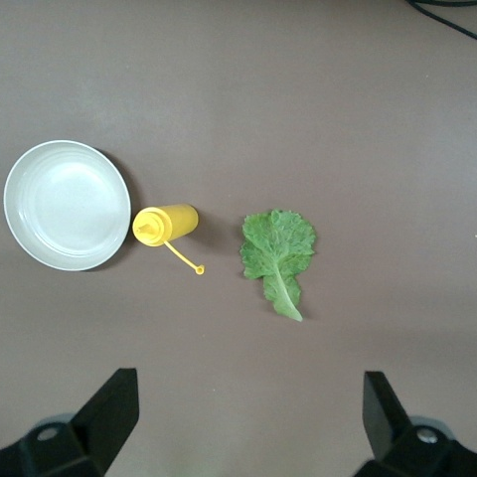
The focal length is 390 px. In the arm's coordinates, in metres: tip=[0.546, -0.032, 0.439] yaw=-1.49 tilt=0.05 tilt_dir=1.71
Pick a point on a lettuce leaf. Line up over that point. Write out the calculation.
Lettuce leaf: at (275, 250)
Spot straight below the gripper: (283, 246)
Gap right in the picture ≈ -0.012 m
Gap up in the picture ≈ -0.007 m
Picture right, in the arm's axes = (cos(yaw), sin(yaw)) = (cos(-1.49), sin(-1.49)) = (0.081, -0.997)
Picture up, in the arm's axes = (-sin(yaw), cos(yaw)) = (0.997, 0.081)
Move = gap right × picture right + gap up × picture up = -0.012 × (0.081, -0.997) + (-0.007) × (0.997, 0.081) = (-0.008, 0.011) m
Target = tip + move = (0.546, -0.032) + (-0.008, 0.011) = (0.538, -0.021) m
Length of the move = √((-0.008)² + 0.011²) = 0.014 m
Lined up already (within 0.02 m)? 0.014 < 0.02, so yes
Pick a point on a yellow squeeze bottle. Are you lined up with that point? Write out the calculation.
Yellow squeeze bottle: at (156, 226)
Spot straight below the gripper: (283, 246)
Gap right in the picture ≈ -0.149 m
Gap up in the picture ≈ 0.042 m
Picture right, in the arm's axes = (cos(yaw), sin(yaw)) = (cos(-1.49), sin(-1.49)) = (0.081, -0.997)
Picture up, in the arm's axes = (-sin(yaw), cos(yaw)) = (0.997, 0.081)
Move = gap right × picture right + gap up × picture up = -0.149 × (0.081, -0.997) + 0.042 × (0.997, 0.081) = (0.030, 0.152) m
Target = tip + move = (0.546, -0.032) + (0.030, 0.152) = (0.576, 0.120) m
Length of the move = √(0.030² + 0.152²) = 0.155 m
Lined up (within 0.02 m)? 0.155 ≥ 0.02, so no
